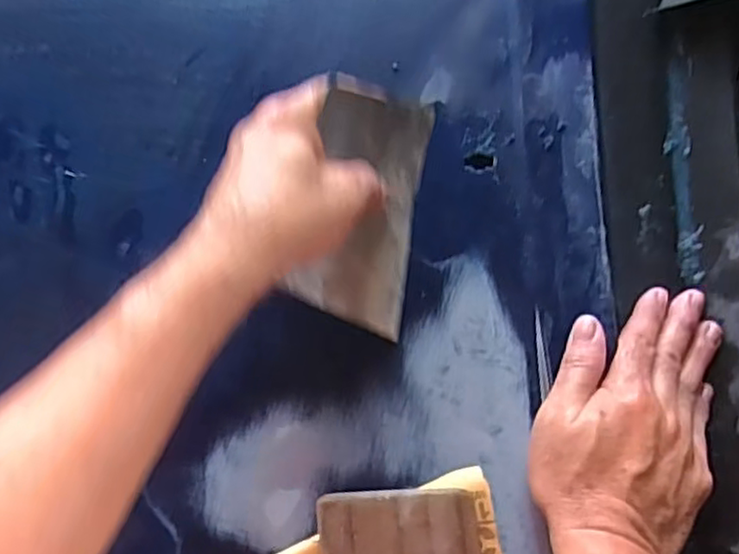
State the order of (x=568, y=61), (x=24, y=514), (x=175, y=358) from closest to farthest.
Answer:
(x=24, y=514), (x=175, y=358), (x=568, y=61)

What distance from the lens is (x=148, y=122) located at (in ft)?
1.523

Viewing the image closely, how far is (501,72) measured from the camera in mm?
451

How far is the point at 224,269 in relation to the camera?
308 mm

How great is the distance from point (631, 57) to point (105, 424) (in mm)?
422

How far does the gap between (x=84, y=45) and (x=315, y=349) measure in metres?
0.270

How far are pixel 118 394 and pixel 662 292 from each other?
1.130 feet

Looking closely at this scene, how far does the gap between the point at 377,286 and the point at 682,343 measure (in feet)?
0.648

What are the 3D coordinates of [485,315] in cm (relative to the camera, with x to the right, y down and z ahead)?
(7.3, 2.4, 43.2)

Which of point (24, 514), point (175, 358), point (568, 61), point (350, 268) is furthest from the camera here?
point (568, 61)

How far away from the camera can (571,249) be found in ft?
1.425

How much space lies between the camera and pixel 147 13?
475 mm

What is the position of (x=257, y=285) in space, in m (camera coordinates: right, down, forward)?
(-0.053, 0.004, 0.324)

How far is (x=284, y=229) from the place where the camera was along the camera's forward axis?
327mm

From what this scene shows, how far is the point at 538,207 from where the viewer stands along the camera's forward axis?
1.431 ft

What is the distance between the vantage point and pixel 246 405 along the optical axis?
17.22 inches

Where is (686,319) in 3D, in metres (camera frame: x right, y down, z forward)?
(0.204, 0.028, 0.447)

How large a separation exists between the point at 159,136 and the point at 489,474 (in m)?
0.310

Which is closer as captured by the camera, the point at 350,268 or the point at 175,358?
the point at 175,358

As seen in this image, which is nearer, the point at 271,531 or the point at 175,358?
the point at 175,358

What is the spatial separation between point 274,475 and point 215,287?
0.575 ft

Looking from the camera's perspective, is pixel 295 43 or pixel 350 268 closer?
pixel 350 268

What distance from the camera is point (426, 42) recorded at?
45.8 cm
